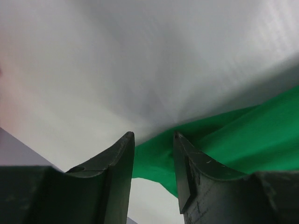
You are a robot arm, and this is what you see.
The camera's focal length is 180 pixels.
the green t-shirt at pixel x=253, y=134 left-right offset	Right: 2.6 inches.
